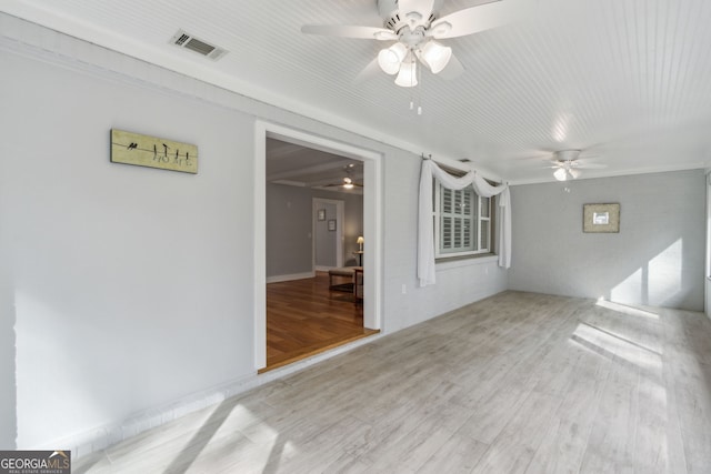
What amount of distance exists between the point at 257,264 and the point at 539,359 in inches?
114

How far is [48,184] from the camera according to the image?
181 cm

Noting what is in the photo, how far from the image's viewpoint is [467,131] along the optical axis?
3869mm

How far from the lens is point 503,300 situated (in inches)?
247

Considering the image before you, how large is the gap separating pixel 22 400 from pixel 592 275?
774cm

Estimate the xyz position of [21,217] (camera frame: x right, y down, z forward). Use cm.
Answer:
(-172, -10, 173)

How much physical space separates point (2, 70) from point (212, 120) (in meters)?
1.07

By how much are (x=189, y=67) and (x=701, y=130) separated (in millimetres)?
5163

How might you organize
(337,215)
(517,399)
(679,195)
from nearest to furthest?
(517,399), (679,195), (337,215)

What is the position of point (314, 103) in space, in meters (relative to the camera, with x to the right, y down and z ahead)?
(-0.37, -1.22, 3.07)

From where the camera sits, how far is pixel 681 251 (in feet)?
18.2

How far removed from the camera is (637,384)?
2787 millimetres

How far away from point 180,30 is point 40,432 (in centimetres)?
235

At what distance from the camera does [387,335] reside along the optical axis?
4.05m

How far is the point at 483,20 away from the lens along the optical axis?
1.46 meters

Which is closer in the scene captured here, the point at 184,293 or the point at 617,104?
the point at 184,293

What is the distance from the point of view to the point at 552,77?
98.7 inches

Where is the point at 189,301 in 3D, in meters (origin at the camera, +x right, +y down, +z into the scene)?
(-1.17, 0.45, 2.36)

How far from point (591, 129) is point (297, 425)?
13.7 ft

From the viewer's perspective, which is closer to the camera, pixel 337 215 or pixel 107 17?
pixel 107 17

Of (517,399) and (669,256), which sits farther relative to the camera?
(669,256)

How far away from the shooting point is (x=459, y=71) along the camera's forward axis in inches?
76.8

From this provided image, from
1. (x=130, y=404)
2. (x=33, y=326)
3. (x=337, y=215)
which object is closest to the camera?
(x=33, y=326)
